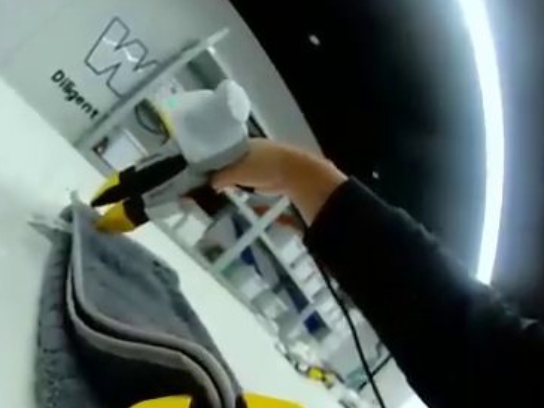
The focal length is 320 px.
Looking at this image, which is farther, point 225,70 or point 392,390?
point 392,390

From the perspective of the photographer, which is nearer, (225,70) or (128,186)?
(128,186)

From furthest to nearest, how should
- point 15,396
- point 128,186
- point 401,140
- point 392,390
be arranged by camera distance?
point 392,390
point 401,140
point 128,186
point 15,396

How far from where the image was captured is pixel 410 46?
7.017 feet

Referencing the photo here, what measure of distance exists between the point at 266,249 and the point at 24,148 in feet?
10.58

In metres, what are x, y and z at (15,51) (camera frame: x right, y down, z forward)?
(-1.776, -1.264, 1.578)

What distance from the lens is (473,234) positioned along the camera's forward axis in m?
3.04

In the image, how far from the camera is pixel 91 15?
72.88 inches

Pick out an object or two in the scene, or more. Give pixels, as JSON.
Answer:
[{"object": "dark sleeve", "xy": [461, 346]}, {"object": "dark grey towel", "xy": [118, 332]}]

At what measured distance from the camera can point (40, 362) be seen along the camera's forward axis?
0.328ft

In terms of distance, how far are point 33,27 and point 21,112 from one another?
191.3 centimetres

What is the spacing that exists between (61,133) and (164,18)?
4.140 feet

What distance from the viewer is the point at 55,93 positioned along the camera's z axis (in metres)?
1.91

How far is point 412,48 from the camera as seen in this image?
2140 millimetres

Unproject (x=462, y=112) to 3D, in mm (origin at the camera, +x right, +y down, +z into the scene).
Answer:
(1606, -807, 2210)

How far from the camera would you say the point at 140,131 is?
94.21 inches

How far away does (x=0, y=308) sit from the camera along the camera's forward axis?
10.6 cm

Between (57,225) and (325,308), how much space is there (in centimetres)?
414.8
